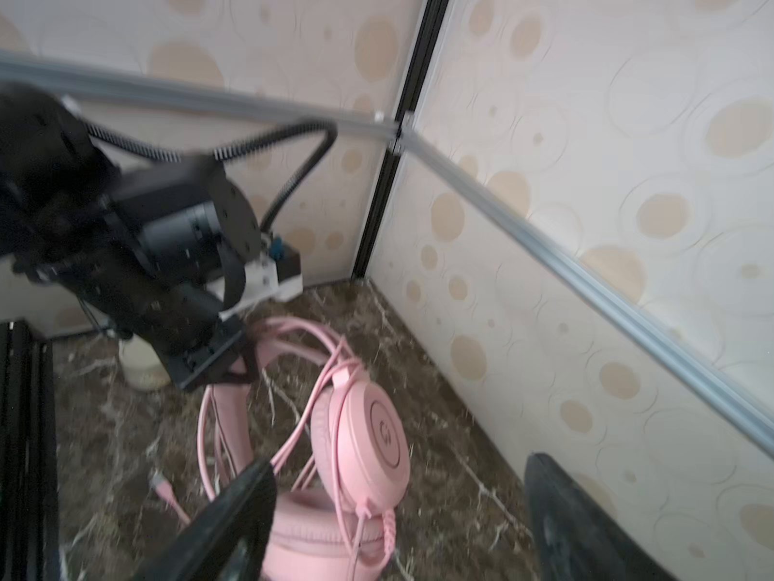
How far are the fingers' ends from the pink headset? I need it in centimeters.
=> 16.0 cm.
